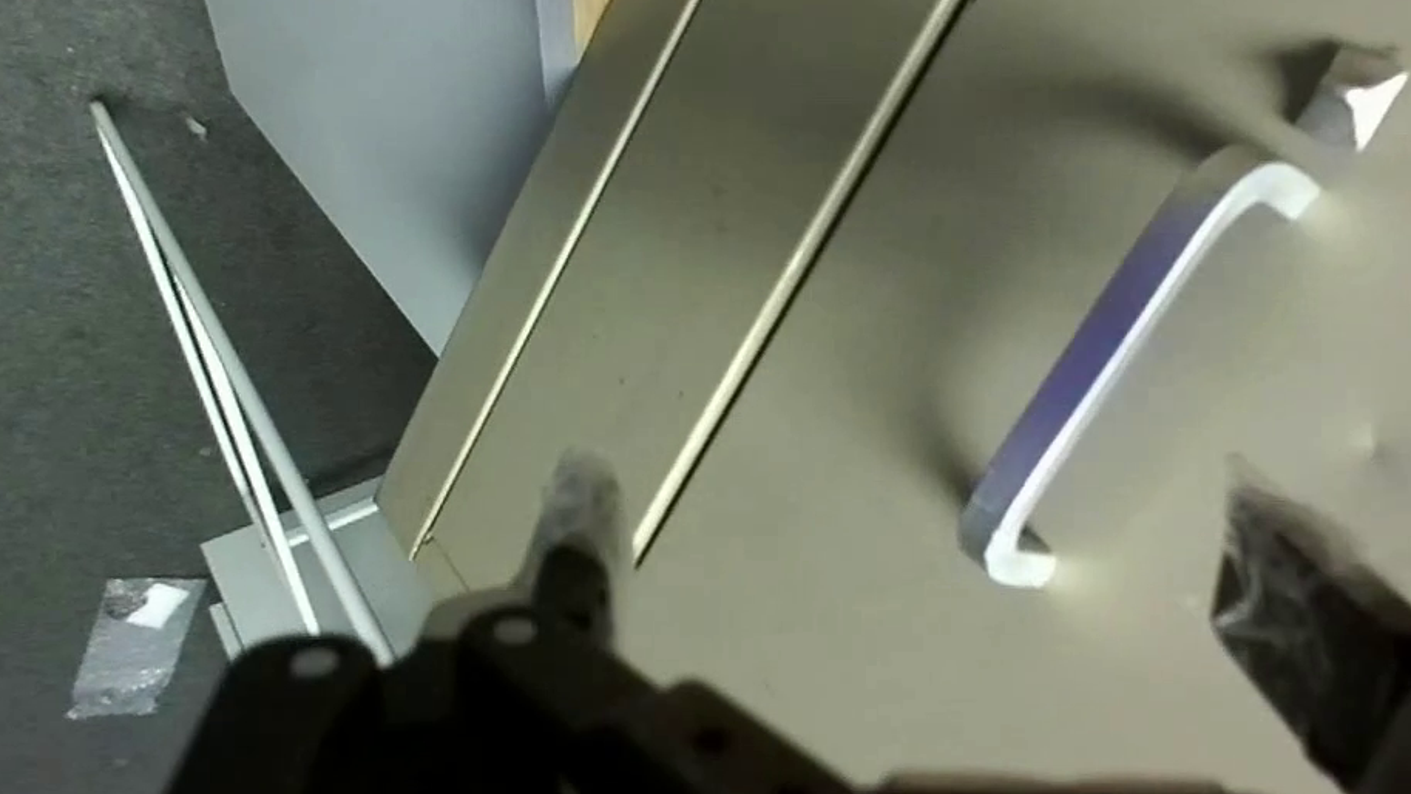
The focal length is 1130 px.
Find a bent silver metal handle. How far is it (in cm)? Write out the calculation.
Pixel: (1238, 183)
Edges: (984, 566), (1270, 156)
Apparent size = sqrt((1270 - 984)**2 + (566 - 156)**2) = 500 px
True size ~ 9.1 cm
Distance from the camera = focal length * true size / apparent size = 1130 * 9.1 / 500 = 20.6 cm
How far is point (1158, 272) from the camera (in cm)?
20.2
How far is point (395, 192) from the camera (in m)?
0.689
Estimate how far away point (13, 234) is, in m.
1.124
